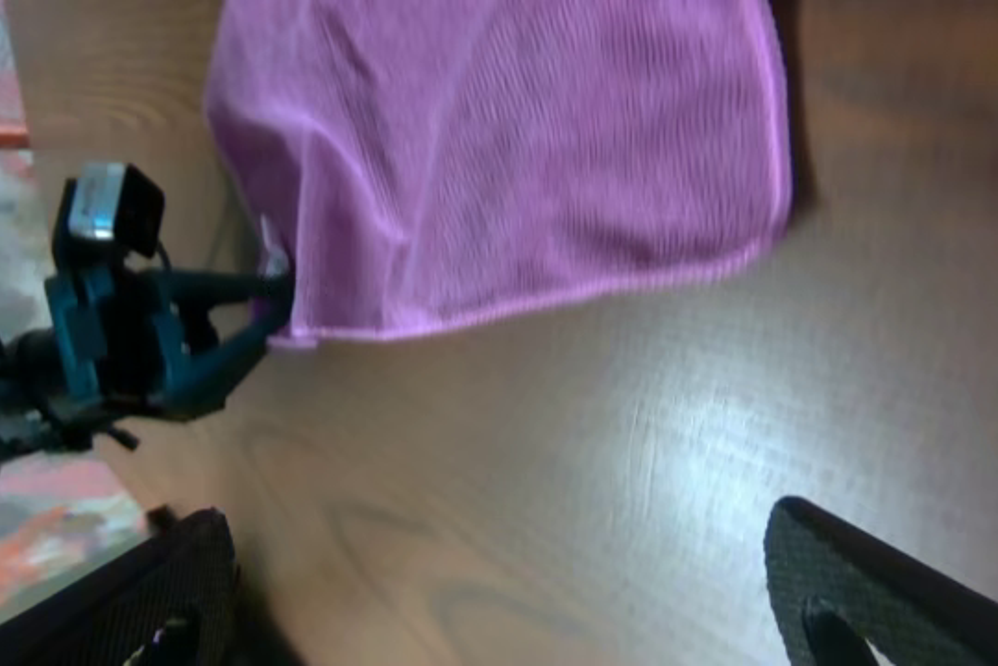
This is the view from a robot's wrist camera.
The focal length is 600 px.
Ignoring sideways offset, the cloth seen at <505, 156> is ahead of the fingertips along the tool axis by 14.0cm.
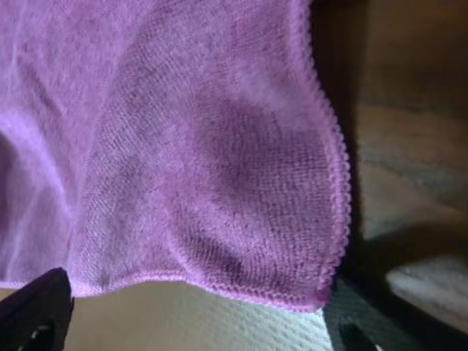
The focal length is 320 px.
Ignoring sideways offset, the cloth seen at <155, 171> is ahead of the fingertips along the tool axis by 4.8cm.
